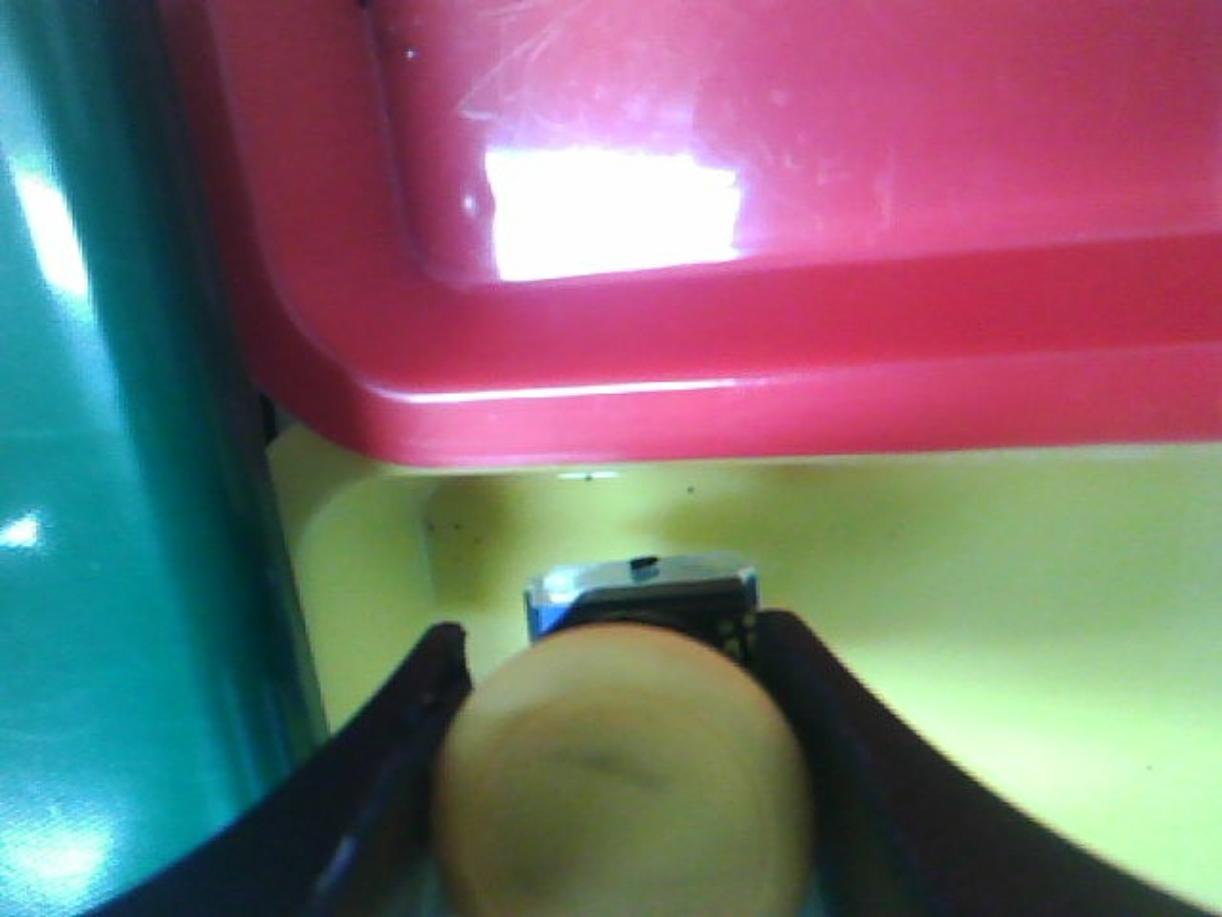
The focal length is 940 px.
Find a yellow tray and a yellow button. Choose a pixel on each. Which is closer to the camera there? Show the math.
Yellow tray: at (993, 633), depth ≈ 17.4 cm
Yellow button: at (621, 767), depth ≈ 8.4 cm
Depths: 8.4 < 17.4
Closer: yellow button
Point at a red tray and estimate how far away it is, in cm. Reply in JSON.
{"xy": [802, 230], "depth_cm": 15.8}
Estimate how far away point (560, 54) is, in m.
0.16
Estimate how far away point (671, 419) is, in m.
0.14
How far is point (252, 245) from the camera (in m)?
0.14
